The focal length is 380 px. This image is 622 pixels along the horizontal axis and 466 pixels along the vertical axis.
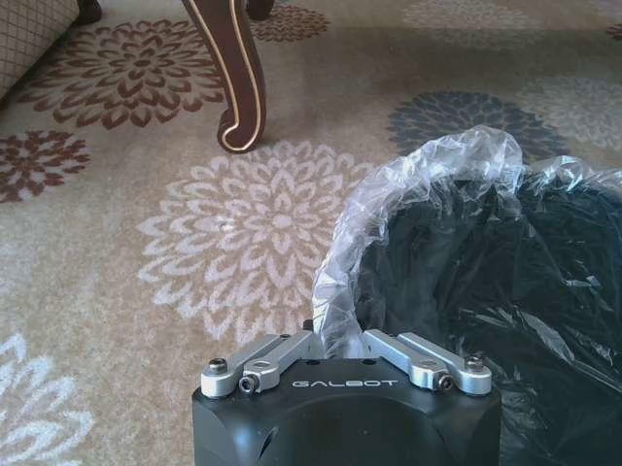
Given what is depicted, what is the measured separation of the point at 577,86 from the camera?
976mm

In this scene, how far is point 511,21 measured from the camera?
1.266 m

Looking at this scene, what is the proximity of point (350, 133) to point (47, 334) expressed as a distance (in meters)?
0.634

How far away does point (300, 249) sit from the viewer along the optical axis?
60.0cm

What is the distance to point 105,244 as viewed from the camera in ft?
1.952

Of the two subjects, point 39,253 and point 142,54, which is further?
point 142,54

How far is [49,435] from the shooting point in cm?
41.7

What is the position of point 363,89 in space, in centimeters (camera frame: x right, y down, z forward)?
(12.5, -36.4, 93.6)

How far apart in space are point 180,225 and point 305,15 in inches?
37.99

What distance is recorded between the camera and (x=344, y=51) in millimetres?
1074

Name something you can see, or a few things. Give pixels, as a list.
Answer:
- small black bin (505,292)

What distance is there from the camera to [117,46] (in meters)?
1.054

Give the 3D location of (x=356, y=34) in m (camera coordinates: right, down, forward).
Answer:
(0.131, -0.621, 1.159)

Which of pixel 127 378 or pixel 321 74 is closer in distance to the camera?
pixel 127 378

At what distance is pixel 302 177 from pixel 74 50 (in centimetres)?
80.3

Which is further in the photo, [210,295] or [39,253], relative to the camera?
[39,253]

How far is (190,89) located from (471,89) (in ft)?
2.259

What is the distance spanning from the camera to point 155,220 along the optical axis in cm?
63.1
